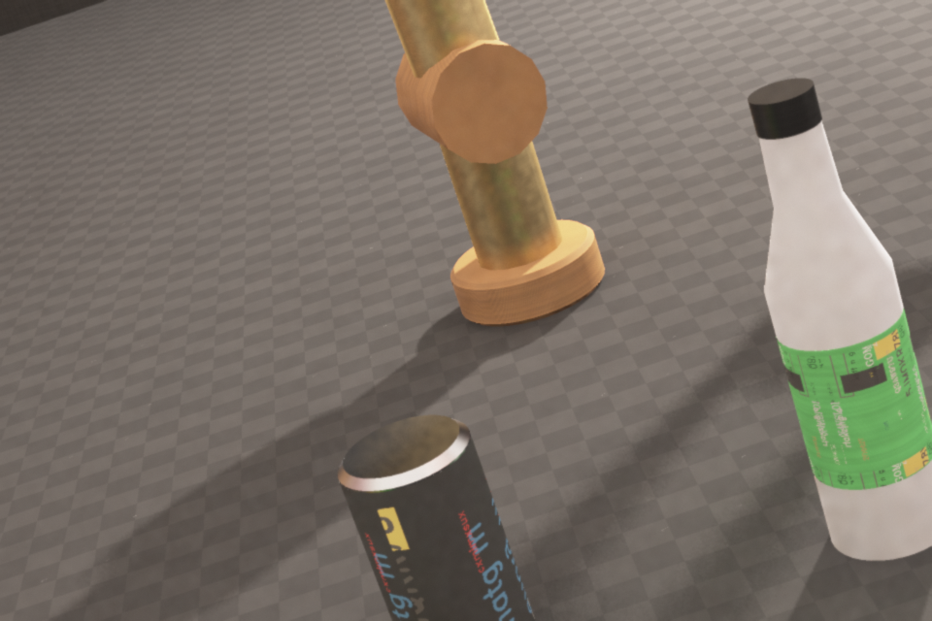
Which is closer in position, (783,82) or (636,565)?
(783,82)

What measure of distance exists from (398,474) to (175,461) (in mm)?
441

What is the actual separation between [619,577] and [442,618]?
0.116 m

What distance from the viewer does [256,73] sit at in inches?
88.99

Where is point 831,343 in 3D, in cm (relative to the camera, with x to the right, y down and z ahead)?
(16.6, 1.5, 83.7)

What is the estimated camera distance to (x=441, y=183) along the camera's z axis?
64.13 inches

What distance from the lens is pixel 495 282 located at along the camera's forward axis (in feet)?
4.175

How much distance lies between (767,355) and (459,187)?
27.0cm

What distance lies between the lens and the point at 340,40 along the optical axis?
2.285m

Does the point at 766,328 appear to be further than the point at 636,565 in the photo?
Yes

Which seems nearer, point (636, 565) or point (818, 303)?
point (818, 303)

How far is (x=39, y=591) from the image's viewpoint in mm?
1132

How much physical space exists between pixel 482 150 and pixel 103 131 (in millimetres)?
1095

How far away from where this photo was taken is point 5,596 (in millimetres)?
1140

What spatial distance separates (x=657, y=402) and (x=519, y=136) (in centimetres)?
23.3

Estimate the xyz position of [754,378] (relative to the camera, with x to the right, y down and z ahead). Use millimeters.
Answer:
(172, 41, 1096)

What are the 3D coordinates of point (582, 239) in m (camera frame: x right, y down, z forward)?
(0.082, -0.050, 1.296)

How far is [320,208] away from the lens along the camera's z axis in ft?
5.490

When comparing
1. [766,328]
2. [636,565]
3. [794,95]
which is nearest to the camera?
[794,95]

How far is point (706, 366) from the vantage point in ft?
3.713

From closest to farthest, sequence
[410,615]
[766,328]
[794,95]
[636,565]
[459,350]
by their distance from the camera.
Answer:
[794,95] → [410,615] → [636,565] → [766,328] → [459,350]

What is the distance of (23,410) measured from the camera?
1.430 metres

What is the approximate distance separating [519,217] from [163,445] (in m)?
0.294
